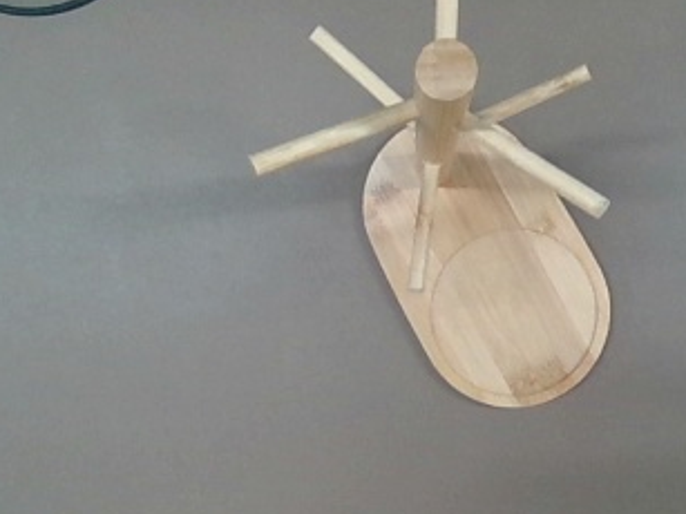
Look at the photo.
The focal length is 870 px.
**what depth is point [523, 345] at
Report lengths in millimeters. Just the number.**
607

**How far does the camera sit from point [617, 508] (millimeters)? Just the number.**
607

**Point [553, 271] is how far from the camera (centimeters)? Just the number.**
60.8

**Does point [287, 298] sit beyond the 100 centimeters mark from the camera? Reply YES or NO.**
NO.

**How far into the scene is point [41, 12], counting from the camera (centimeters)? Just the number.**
65.2

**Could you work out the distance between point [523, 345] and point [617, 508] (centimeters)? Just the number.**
14.1

